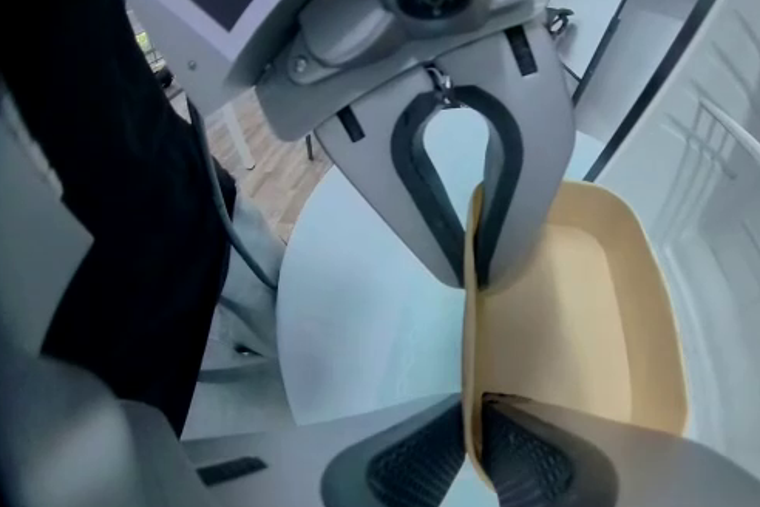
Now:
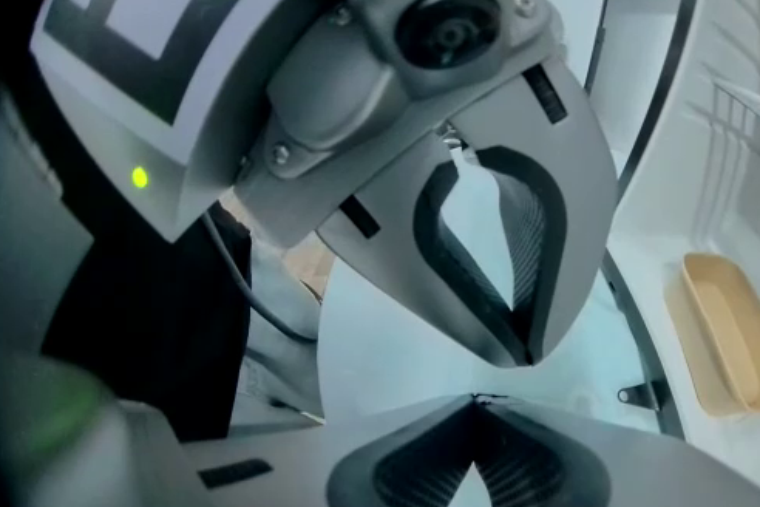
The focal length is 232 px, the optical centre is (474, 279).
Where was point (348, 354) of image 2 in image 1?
[310, 306]
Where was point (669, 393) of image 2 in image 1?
hidden
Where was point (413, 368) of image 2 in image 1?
[370, 323]
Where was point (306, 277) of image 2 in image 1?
[273, 225]
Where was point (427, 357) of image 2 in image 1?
[384, 314]
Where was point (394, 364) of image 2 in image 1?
[353, 318]
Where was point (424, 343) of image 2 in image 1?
[382, 301]
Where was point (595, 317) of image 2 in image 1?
hidden
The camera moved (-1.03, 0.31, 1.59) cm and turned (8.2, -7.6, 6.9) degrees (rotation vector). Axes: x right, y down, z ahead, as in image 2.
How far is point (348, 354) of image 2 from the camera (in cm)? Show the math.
Match in image 1: (310, 306)
Lens distortion: too large to triangulate
Estimated depth ≈ 22.9 cm
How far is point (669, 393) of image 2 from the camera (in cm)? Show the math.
Match in image 1: hidden, so can't triangulate
Estimated depth ≈ 16.9 cm
